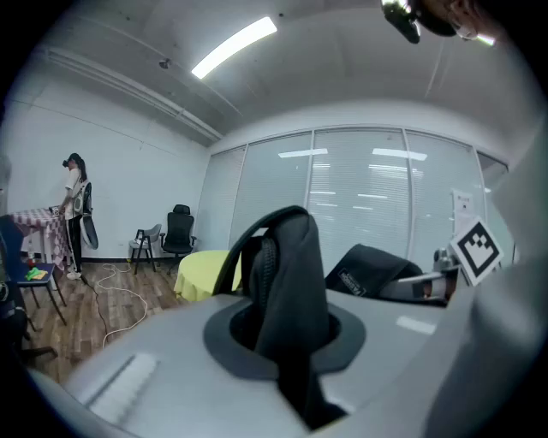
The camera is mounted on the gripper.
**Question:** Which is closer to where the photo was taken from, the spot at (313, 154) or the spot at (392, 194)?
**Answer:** The spot at (392, 194).

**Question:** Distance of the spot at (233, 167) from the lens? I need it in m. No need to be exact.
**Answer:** Approx. 2.1m.

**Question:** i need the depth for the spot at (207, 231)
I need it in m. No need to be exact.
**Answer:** Approx. 2.2m.

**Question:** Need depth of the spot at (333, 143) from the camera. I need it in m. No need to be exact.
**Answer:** Approx. 1.4m.

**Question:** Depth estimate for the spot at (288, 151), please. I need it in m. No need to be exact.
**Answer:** Approx. 1.6m.

